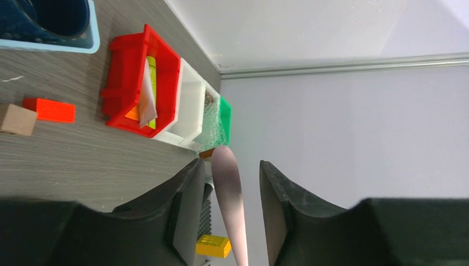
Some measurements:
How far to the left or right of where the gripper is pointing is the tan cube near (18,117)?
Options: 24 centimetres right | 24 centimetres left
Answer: 24 centimetres left
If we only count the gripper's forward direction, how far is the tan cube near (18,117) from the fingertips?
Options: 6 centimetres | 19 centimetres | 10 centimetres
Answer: 10 centimetres
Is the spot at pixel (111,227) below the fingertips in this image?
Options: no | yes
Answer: yes
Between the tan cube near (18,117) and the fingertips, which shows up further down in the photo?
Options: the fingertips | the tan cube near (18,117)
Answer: the fingertips
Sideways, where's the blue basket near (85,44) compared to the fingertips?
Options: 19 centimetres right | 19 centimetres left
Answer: 19 centimetres left
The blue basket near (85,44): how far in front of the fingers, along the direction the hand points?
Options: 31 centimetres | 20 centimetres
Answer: 20 centimetres
